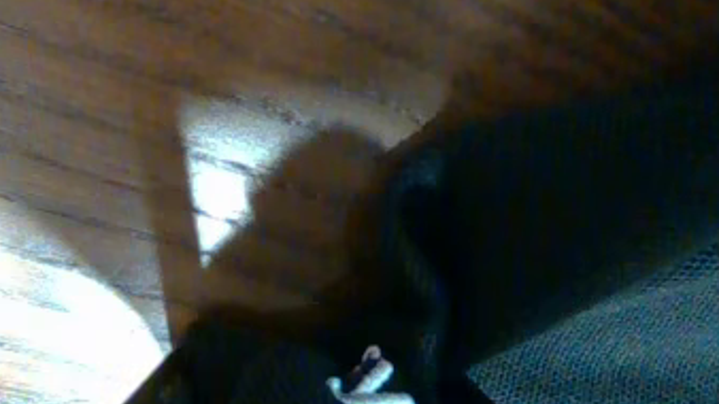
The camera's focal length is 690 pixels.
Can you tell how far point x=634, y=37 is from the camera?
It's about 2.8 inches away.
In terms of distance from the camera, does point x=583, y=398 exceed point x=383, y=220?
Yes.
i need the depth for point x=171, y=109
That's 2.8 inches.
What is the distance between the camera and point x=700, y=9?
Looks like 2.8 inches.
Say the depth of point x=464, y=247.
Somewhere near 3.3 inches.
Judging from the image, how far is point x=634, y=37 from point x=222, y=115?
It's about 1.7 inches.
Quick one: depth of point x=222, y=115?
Its depth is about 2.8 inches.
